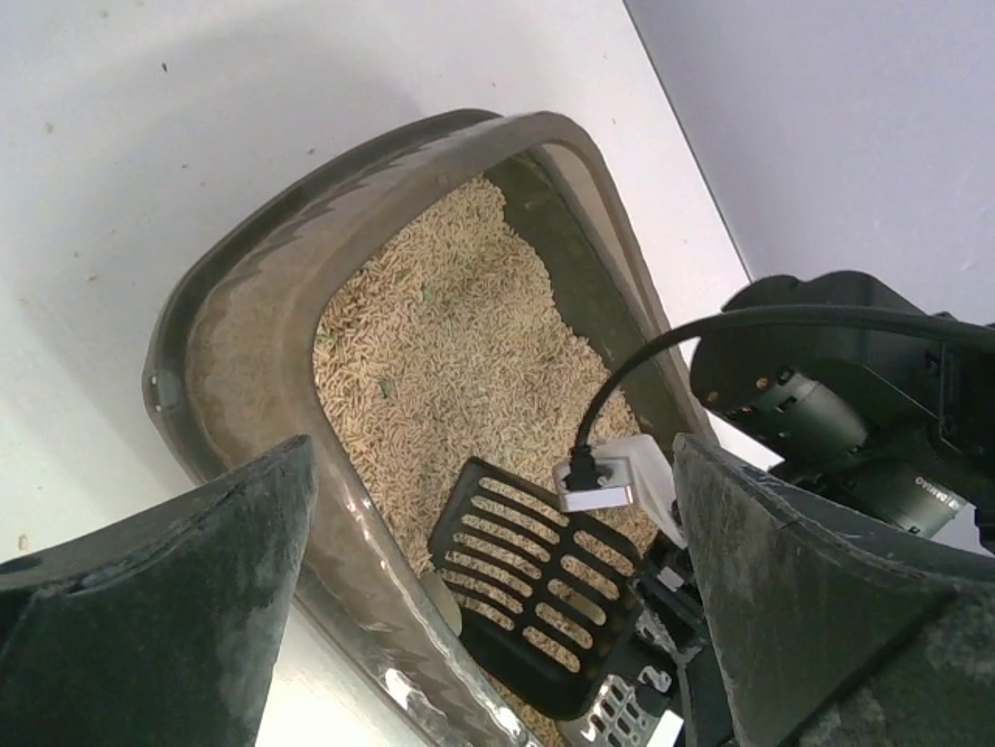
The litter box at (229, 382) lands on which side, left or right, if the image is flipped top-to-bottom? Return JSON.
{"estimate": "left"}
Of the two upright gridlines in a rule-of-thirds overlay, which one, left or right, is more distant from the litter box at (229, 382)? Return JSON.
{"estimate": "right"}
